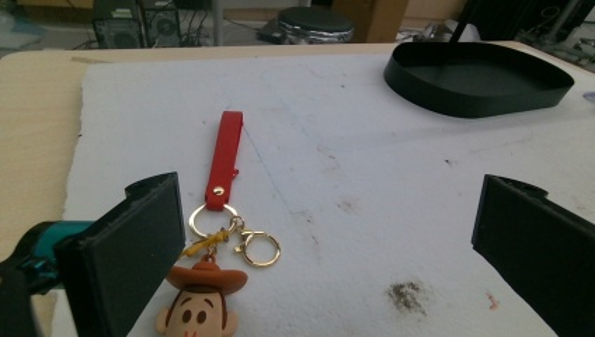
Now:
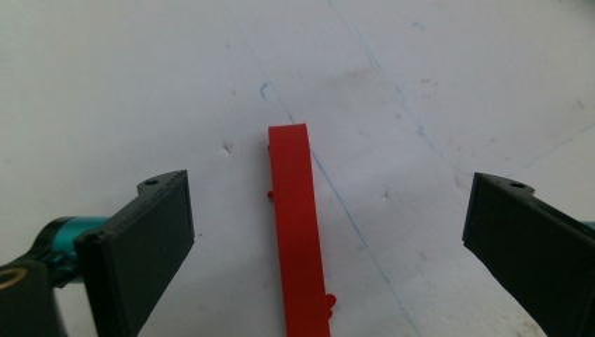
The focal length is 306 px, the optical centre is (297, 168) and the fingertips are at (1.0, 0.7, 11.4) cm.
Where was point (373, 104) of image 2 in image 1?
[281, 119]
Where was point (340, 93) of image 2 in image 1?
[265, 113]
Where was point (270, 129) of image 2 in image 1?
[223, 112]
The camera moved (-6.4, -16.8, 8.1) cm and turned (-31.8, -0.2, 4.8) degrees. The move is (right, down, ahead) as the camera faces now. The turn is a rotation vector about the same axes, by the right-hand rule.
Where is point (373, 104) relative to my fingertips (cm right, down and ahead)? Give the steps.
Same point in image 1: (281, 119)
Lens distortion: small
Corrected for the turn = (281, 119) rotated by (31.8, 0.2, -4.8) degrees = (263, -94)
Disparity in y = -94 - 104 = -198 px
Pixels from centre = -94 - 168 = -262 px
Depth = (focal length * move down - pixels from centre * move ahead) / disparity = (306 * (-16.8) - (-262) * 8.1) / (-198) = (-5140.8 - (-2122.2)) / (-198) = -3018.6 / (-198) = 15.2 cm
Right of the camera = (x - centre x) * depth / focal length = (373 - 297) * 15.2 / 306 = 3.8 cm
Down from the camera = (y - centre y) * depth / focal length = (104 - 168) * 15.2 / 306 = -3.2 cm
Offset = (right, down, depth) - fingertips = (3.8, -3.2, 15.2) - (1.0, 0.7, 11.4) = (2.8, -3.9, 3.8) cm
Between the fingers? no
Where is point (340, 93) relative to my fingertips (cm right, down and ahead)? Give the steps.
Same point in image 1: (265, 113)
Lens distortion: small
Corrected for the turn = (265, 113) rotated by (31.8, 0.2, -4.8) degrees = (241, -103)
Disparity in y = -103 - 93 = -196 px
Pixels from centre = -103 - 168 = -271 px
Depth = (focal length * move down - pixels from centre * move ahead) / disparity = (306 * (-16.8) - (-271) * 8.1) / (-196) = (-5140.8 - (-2195.1)) / (-196) = -2945.7 / (-196) = 15.0 cm
Right of the camera = (x - centre x) * depth / focal length = (340 - 297) * 15.0 / 306 = 2.1 cm
Down from the camera = (y - centre y) * depth / focal length = (93 - 168) * 15.0 / 306 = -3.7 cm
Offset = (right, down, depth) - fingertips = (2.1, -3.7, 15.0) - (1.0, 0.7, 11.4) = (1.1, -4.4, 3.6) cm
Between the fingers? no
